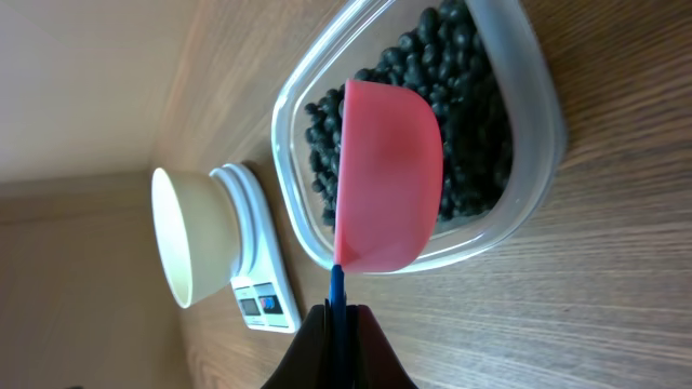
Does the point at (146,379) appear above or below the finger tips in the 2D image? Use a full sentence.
In the 2D image, the point at (146,379) is below the finger tips.
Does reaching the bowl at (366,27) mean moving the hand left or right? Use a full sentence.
Horizontally, the bowl at (366,27) is offset from the gripper to the right.
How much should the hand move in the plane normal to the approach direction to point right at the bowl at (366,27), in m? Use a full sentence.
Aligning the claw with the bowl at (366,27) in gripper coordinates takes 0.010 m to the right and 0.074 m up.
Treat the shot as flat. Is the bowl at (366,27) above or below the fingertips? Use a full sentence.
The bowl at (366,27) appears above the fingertips in the shot.
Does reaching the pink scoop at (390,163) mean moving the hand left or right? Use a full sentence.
Horizontally, the pink scoop at (390,163) is offset from the gripper to the right.
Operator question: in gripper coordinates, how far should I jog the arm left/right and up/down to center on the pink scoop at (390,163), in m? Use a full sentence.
To center the pink scoop at (390,163) on the tool axis, the gripper moves 0.015 m to the right and 0.034 m up.
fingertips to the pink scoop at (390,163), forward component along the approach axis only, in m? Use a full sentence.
The forward offset of the pink scoop at (390,163) from the gripper's fingertips along the gripper's axis is 0.032 m.
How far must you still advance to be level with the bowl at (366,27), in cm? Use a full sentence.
In the pointing direction, the distance still to close between the jaws and the bowl at (366,27) is 10.7 cm.
